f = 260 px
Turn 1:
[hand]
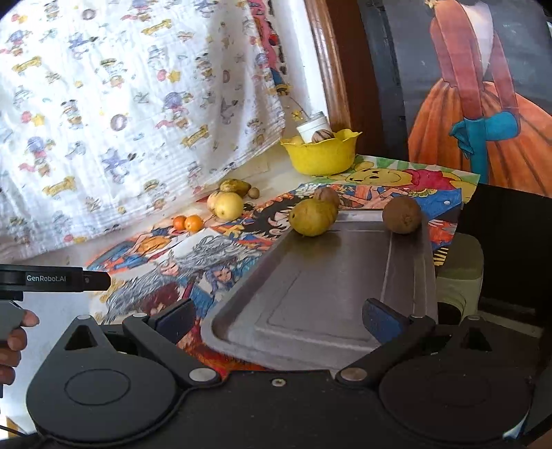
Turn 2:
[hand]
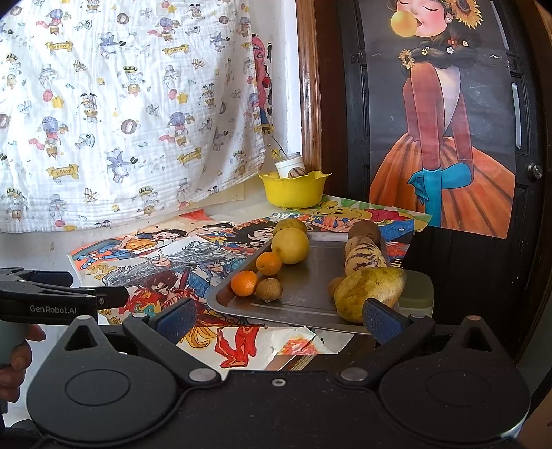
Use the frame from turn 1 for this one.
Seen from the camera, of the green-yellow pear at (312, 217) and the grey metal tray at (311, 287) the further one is the green-yellow pear.
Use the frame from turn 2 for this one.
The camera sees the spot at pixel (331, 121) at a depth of 86.5 centimetres.
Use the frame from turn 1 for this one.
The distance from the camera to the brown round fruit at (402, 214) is 30.6 centimetres.
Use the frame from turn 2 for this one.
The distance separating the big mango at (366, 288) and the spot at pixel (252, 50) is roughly 79.1 centimetres.
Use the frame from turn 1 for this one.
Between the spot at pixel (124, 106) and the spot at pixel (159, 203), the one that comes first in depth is the spot at pixel (124, 106).
